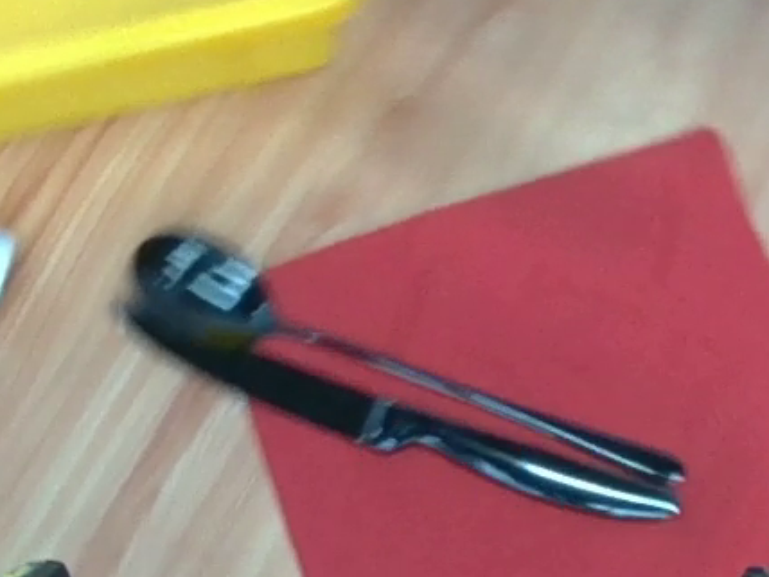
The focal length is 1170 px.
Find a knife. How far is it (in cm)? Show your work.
Pixel: (380, 423)
Opposite edges: (151, 340), (661, 519)
Apparent span = √((661 − 151)² + (519 − 340)²) = 541 px
Real span ≈ 19.6 cm
Depth = focal length × real span / apparent span = 1170 × 19.6 / 541 = 42.4 cm
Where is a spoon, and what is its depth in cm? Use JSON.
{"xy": [196, 279], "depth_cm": 42.0}
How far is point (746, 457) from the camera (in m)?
0.417
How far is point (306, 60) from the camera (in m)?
0.445
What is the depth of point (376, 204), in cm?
44.3
